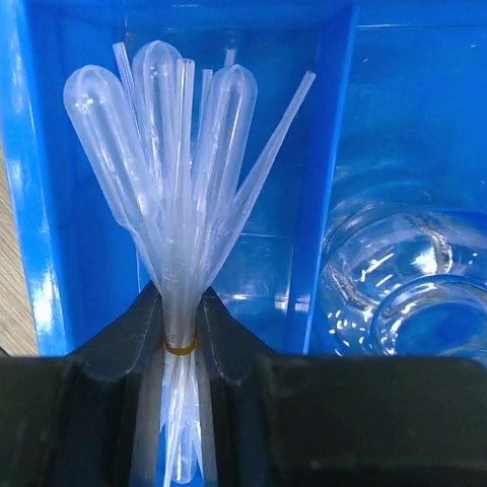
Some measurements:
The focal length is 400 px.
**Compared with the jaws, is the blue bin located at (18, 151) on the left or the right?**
Hmm, left.

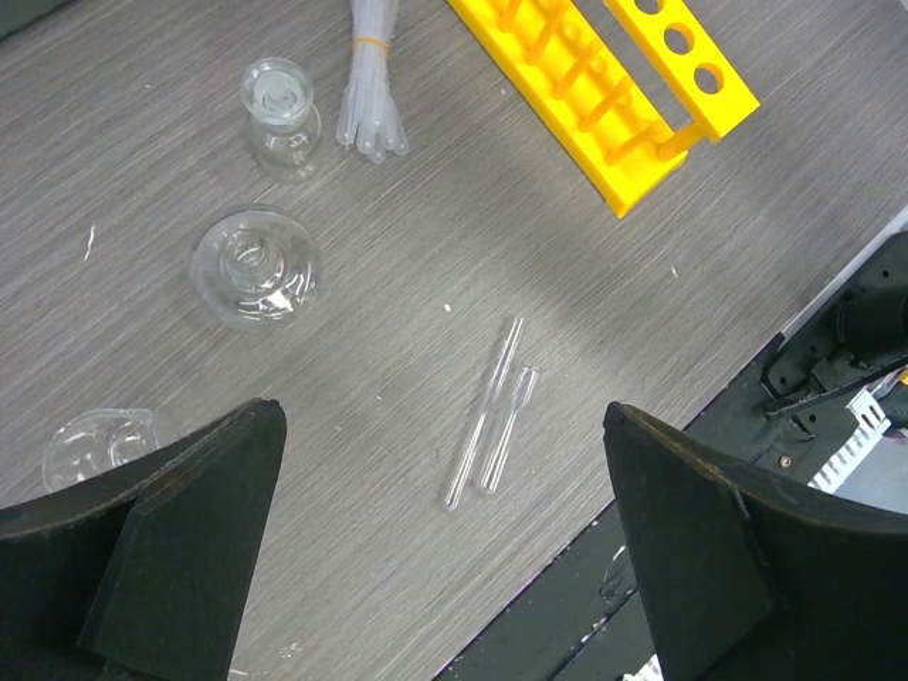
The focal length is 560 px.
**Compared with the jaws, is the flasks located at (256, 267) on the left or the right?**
Hmm, left.

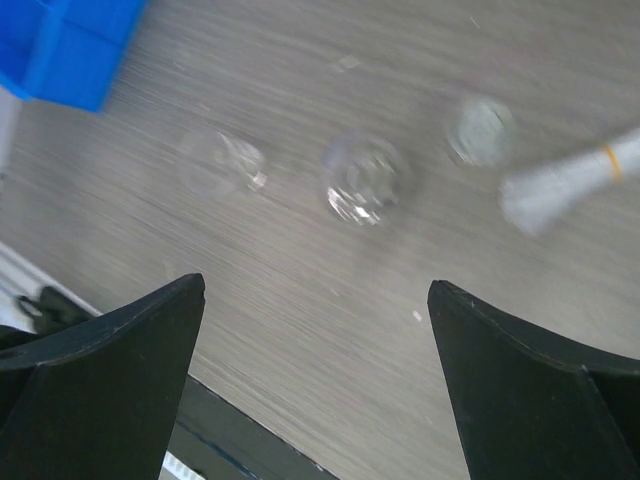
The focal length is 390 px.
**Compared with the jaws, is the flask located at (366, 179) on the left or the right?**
Hmm, right.

